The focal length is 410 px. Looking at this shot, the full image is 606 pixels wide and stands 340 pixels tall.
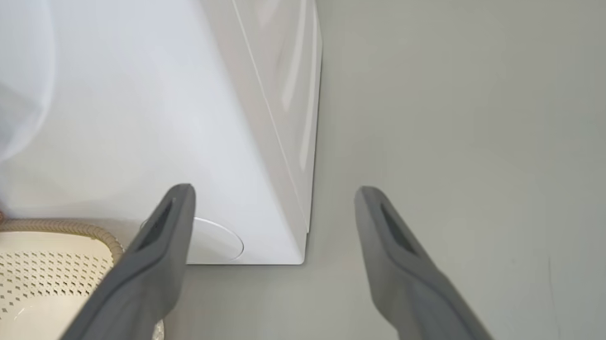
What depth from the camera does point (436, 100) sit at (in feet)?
1.786

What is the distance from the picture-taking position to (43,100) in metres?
0.264

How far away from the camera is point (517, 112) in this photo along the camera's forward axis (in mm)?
505

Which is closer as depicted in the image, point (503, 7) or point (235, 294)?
point (235, 294)

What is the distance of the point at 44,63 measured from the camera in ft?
0.789

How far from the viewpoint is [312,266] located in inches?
16.99

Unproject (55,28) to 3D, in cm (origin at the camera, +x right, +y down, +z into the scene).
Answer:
(-14.2, -8.1, 21.2)

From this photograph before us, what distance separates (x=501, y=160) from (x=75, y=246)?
1.496ft

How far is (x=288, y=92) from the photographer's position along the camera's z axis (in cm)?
37.7

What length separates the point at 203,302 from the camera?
43.1 centimetres

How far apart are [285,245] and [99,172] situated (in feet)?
0.578

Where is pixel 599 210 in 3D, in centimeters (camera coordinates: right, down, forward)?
(28.1, 3.8, 41.0)

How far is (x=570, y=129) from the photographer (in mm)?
474

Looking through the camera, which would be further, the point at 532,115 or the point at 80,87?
the point at 532,115

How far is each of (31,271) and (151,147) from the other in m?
0.278

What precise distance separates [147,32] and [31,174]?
0.206 metres

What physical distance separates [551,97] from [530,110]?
0.108ft

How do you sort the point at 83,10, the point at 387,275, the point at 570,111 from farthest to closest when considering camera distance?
the point at 570,111
the point at 83,10
the point at 387,275

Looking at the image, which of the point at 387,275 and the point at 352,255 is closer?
the point at 387,275

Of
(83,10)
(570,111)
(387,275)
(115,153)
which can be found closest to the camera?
(387,275)

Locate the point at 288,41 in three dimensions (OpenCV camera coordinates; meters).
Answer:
(-0.013, -0.126, 0.389)

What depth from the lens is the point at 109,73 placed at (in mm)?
235

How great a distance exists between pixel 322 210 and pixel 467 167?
0.554 ft
